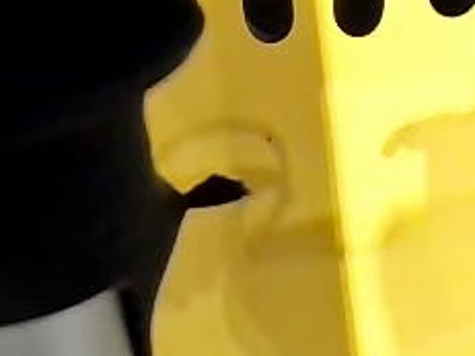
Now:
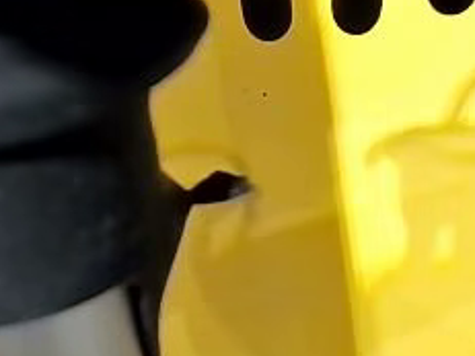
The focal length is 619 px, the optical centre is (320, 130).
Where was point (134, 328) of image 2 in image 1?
on the gripper
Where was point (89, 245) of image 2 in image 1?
on the gripper
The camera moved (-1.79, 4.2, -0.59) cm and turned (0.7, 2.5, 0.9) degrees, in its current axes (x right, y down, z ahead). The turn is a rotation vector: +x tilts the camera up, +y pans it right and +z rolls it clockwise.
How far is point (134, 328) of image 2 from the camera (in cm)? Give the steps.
Same point in image 1: it moves with the camera, so can't triangulate
Estimated depth: about 6.8 cm
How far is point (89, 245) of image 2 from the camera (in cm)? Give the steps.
Same point in image 1: it moves with the camera, so can't triangulate
Estimated depth: about 5.8 cm
